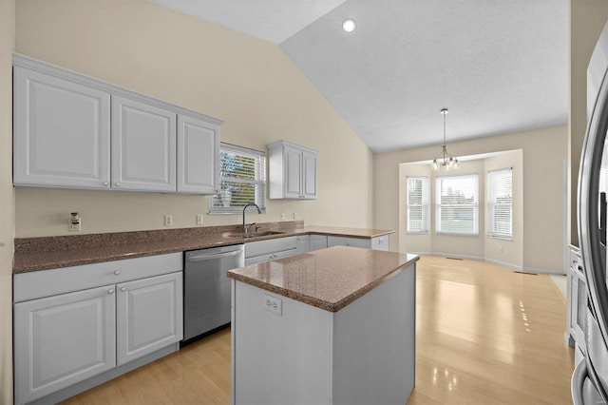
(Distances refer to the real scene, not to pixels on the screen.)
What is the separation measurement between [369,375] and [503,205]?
5965 mm

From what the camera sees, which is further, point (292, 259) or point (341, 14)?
point (341, 14)

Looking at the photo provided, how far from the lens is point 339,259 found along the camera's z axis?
1.64 metres

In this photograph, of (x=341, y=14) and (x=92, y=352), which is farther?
(x=341, y=14)

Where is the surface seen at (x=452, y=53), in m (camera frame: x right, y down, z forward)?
(2.06, -2.06, 3.57)

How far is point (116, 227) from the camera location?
2.33 meters

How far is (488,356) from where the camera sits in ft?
6.93

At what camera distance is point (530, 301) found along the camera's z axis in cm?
332

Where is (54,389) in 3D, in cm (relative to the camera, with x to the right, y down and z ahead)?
(-149, 112, 154)

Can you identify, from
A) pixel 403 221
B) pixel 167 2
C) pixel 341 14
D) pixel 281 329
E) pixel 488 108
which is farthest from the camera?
pixel 403 221

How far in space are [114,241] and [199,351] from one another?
123cm

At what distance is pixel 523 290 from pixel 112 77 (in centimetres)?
574

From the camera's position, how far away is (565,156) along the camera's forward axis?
4.54 m

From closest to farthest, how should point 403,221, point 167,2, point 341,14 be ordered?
point 167,2 → point 341,14 → point 403,221

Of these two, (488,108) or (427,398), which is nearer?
(427,398)

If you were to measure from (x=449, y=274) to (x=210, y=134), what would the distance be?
4.57 metres

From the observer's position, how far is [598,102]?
0.55 m

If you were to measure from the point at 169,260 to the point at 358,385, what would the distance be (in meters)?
1.66

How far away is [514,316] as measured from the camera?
2887 millimetres

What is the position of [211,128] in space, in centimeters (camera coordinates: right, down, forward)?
(-99, -79, 275)

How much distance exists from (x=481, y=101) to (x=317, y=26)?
2.95 m

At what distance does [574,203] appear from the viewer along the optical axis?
2127mm

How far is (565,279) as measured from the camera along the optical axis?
4297 millimetres
